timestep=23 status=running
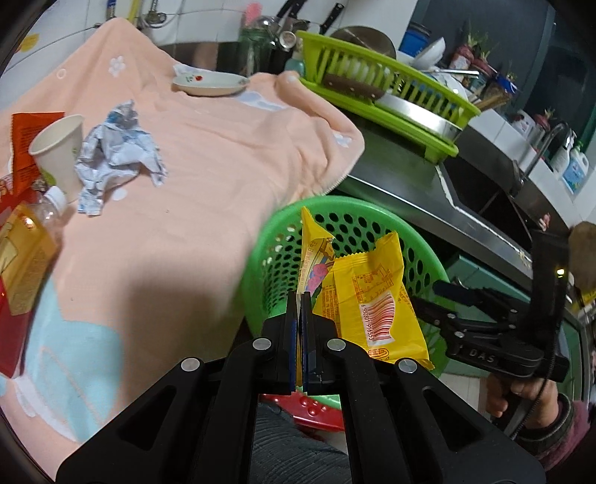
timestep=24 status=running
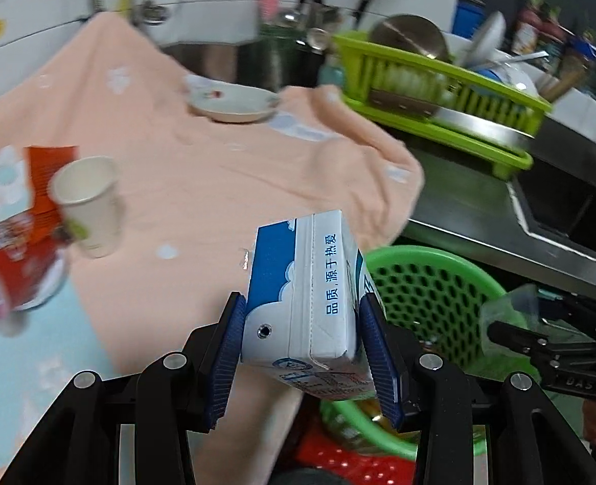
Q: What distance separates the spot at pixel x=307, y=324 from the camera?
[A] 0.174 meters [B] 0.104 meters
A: B
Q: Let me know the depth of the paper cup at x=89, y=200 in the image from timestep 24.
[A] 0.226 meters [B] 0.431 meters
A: A
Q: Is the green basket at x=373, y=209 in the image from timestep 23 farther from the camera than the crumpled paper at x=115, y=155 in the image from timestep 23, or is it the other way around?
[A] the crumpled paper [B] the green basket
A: B
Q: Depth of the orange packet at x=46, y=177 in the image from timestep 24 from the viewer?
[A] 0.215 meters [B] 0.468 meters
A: A
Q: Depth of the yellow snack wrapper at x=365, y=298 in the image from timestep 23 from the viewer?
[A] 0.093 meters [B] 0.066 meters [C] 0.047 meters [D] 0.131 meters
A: D
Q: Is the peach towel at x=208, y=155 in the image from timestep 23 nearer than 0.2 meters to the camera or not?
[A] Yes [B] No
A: B
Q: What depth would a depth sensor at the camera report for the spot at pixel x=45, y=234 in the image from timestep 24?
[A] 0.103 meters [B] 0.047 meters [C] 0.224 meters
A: C
